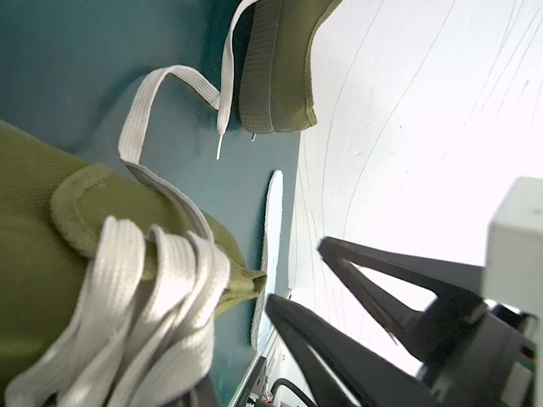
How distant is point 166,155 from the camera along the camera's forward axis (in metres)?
0.219

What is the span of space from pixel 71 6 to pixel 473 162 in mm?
659

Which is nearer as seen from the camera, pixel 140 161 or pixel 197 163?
pixel 140 161

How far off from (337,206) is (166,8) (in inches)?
22.56

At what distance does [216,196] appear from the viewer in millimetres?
312

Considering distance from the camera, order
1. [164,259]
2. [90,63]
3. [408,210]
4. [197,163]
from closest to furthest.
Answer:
[164,259]
[90,63]
[197,163]
[408,210]

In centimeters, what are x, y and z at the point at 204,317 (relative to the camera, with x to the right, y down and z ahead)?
(-1.8, 2.8, 8.9)

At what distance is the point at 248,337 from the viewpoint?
0.504 m

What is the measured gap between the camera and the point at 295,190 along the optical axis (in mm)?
739

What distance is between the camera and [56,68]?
0.125m

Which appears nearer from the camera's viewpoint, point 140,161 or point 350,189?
point 140,161

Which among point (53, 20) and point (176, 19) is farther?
point (176, 19)

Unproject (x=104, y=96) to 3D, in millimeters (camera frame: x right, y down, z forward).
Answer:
(-81, -49, 154)

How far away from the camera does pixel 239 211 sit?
0.383 m

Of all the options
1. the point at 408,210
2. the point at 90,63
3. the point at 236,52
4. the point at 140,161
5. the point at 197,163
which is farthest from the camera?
the point at 408,210

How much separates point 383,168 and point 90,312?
664mm

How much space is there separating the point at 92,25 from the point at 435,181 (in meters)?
0.638

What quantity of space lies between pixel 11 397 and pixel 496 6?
739 mm

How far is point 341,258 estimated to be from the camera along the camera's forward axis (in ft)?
0.776

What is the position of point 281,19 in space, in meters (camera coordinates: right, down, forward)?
(0.006, -0.151, 0.309)

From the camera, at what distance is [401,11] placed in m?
0.642

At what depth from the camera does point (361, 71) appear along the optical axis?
673mm

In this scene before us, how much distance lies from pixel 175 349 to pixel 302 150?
660mm
